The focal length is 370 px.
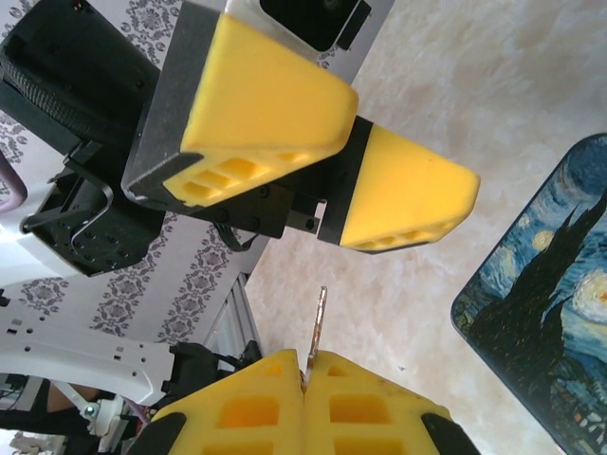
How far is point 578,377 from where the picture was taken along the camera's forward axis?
0.517 ft

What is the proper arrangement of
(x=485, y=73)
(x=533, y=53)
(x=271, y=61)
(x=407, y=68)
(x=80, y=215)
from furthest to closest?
(x=407, y=68) > (x=485, y=73) > (x=533, y=53) > (x=80, y=215) > (x=271, y=61)

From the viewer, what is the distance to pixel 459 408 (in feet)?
0.909

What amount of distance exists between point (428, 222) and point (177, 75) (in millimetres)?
95

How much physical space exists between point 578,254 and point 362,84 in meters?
0.519

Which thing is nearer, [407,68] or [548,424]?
[548,424]

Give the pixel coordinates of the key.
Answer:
(318, 323)

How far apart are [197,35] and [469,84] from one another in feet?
1.257

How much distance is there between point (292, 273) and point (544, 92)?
1.328ft

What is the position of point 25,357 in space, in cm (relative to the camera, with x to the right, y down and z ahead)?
(-27.8, 12.6, 36.7)

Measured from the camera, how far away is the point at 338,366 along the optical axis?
82 mm

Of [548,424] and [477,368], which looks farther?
[477,368]

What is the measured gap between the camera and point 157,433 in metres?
0.058

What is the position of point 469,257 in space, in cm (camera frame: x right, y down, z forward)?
(14.2, 2.2, 31.8)

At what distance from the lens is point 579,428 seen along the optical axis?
151 mm

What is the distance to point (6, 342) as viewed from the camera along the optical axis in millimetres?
359

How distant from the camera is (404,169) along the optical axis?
14.8cm

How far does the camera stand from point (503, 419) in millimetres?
248
